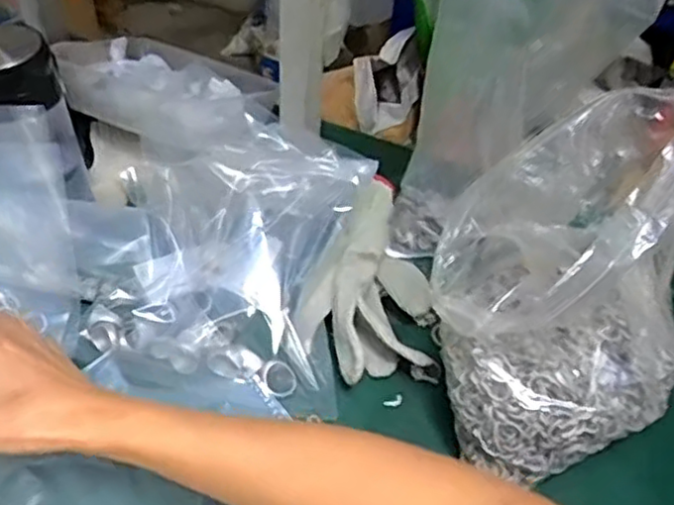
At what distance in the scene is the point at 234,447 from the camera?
1.199 feet

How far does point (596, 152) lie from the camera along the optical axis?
0.432m

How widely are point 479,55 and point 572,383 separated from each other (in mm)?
237

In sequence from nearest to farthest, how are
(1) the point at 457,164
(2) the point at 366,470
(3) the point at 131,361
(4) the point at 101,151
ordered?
(2) the point at 366,470 < (3) the point at 131,361 < (1) the point at 457,164 < (4) the point at 101,151

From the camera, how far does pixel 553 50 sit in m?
0.520

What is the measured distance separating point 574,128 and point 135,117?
404mm

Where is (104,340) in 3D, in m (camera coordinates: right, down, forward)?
(-0.179, 0.068, 0.526)

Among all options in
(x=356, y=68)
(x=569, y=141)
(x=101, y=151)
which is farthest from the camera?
(x=356, y=68)

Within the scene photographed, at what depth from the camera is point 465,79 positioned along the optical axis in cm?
51.7

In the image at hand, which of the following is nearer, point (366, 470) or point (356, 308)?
point (366, 470)

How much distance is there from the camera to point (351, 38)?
187.0cm

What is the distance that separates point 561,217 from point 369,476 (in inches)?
8.14

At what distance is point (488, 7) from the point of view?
45.3cm

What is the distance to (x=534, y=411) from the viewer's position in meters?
0.429

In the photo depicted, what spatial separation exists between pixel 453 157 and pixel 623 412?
0.242m

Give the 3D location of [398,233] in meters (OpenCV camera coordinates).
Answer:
(0.056, -0.017, 0.617)

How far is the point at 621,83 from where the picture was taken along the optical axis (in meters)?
1.525

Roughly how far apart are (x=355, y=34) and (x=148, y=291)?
1459 mm

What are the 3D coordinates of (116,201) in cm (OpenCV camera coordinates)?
(-20.9, -4.8, 65.0)

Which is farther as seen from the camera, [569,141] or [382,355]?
[382,355]

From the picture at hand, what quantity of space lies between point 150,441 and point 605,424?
0.921ft

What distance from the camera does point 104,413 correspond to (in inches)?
14.58

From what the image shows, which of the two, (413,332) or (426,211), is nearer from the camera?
(413,332)
